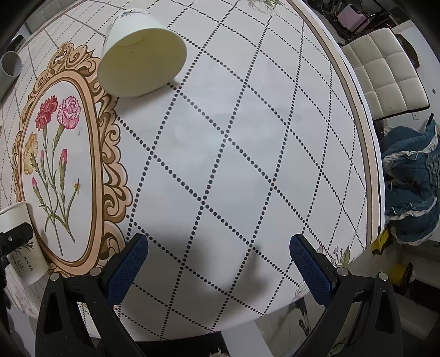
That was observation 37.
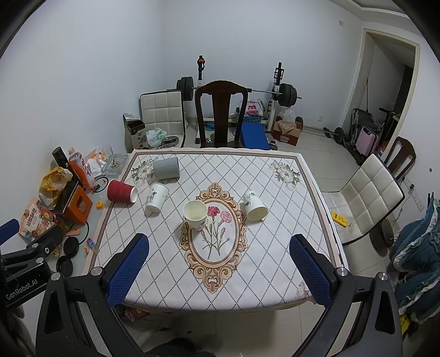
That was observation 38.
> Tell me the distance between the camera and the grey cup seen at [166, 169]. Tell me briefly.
Depth: 63.6 centimetres.
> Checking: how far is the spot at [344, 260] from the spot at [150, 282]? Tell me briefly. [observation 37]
Just about 25.9 centimetres.
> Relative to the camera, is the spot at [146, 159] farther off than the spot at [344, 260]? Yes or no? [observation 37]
No
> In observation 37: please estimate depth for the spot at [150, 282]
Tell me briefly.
Maybe 14.0 centimetres.
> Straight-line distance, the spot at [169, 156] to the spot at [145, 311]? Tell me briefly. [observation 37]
Somewhere around 17.2 centimetres.
